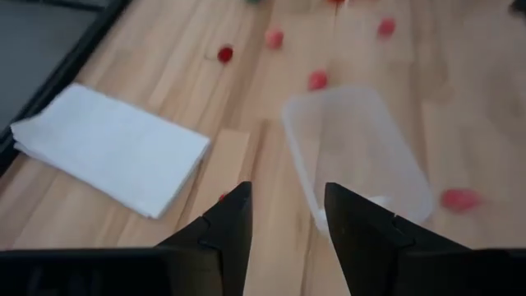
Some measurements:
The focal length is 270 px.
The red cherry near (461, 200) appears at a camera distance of 0.304 metres.
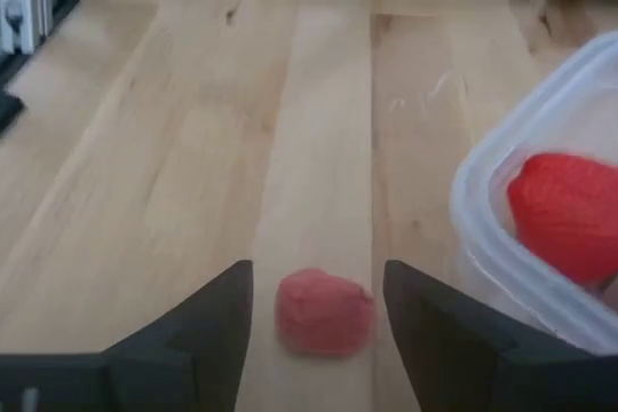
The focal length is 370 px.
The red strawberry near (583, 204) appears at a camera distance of 0.110 metres.
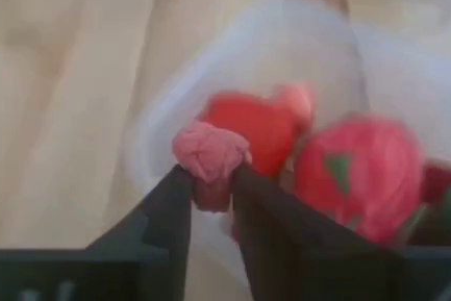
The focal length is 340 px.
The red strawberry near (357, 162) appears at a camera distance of 0.124 metres.
